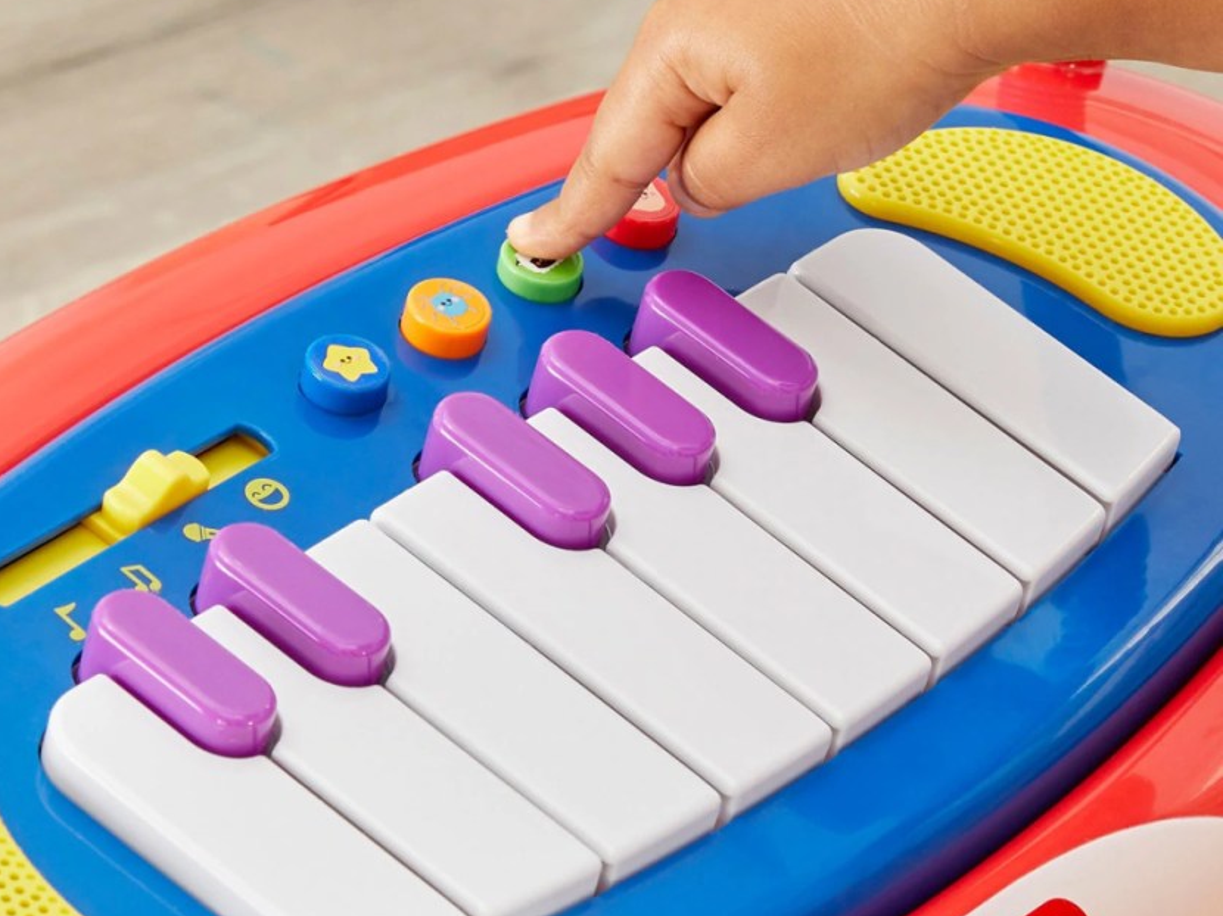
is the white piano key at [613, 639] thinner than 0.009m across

no

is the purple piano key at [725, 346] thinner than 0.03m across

yes

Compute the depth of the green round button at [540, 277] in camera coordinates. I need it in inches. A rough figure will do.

29in

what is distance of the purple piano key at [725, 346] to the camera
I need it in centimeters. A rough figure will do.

72cm

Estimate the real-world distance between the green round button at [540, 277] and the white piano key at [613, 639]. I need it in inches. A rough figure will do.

4in

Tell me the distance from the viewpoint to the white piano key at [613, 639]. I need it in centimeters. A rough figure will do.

67cm

